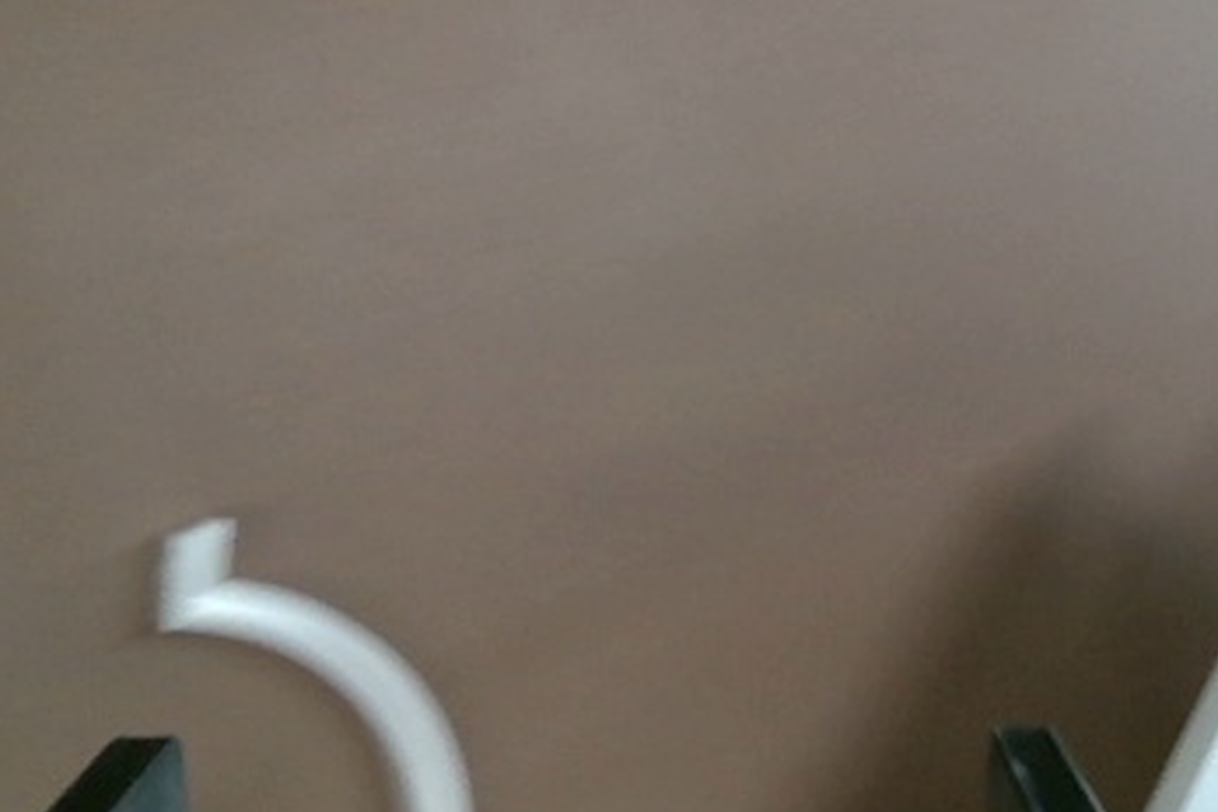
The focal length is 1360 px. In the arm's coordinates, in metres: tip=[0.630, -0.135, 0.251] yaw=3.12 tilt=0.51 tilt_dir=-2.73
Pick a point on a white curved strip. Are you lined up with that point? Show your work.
White curved strip: at (215, 603)
Spot straight below the gripper: (244, 565)
Gap right in the picture ~ -0.009 m
Gap up in the picture ~ -0.008 m
Picture right, in the arm's axes = (cos(yaw), sin(yaw)) = (cos(3.12), sin(3.12)) = (-1.000, 0.022)
Picture up, in the arm's axes = (-sin(yaw), cos(yaw)) = (-0.022, -1.000)
Move = gap right * picture right + gap up * picture up = -0.009 * (-1.000, 0.022) + (-0.008) * (-0.022, -1.000) = (0.009, 0.008) m
New position = tip + move = (0.630, -0.135) + (0.009, 0.008) = (0.639, -0.127) m
Distance to move = sqrt(0.009**2 + 0.008**2) = 0.012 m
Lined up (within 0.02 m)? 0.012 < 0.02, so yes
